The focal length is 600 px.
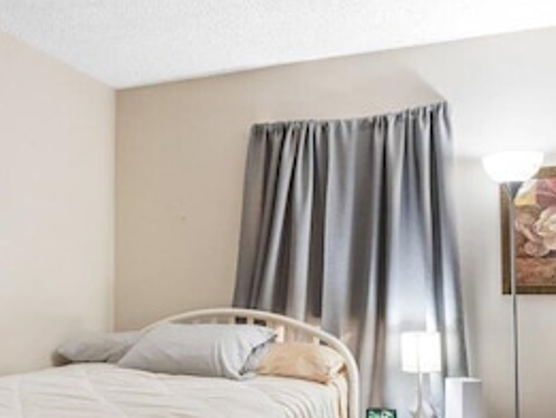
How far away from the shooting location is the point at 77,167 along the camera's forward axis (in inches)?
142

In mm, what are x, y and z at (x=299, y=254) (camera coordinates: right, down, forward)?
(111, 265, 3246)

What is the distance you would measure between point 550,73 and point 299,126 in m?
1.27

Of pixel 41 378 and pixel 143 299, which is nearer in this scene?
pixel 41 378

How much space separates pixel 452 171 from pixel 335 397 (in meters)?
1.29

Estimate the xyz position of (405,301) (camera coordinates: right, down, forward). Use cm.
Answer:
(65, 49, 303)

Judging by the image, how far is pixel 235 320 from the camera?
3339mm

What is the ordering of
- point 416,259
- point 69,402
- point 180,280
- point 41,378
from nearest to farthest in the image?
point 69,402, point 41,378, point 416,259, point 180,280

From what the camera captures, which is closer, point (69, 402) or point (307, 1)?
point (69, 402)

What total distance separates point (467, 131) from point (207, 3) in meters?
1.42

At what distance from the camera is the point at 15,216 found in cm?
312

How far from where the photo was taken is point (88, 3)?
2.83 meters

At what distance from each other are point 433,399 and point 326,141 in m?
1.48

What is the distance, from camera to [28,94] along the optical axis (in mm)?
3290

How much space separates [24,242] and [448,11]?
2.39m

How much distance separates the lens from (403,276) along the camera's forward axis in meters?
3.05

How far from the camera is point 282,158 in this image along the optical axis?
134 inches

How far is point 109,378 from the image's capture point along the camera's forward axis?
8.42ft

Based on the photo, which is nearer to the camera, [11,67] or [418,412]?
[418,412]

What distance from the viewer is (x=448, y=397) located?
2.70m

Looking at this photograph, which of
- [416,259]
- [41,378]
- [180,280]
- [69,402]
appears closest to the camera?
[69,402]

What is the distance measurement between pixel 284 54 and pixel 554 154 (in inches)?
58.5

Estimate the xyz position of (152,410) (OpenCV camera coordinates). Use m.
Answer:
(-0.43, 0.68, 1.91)
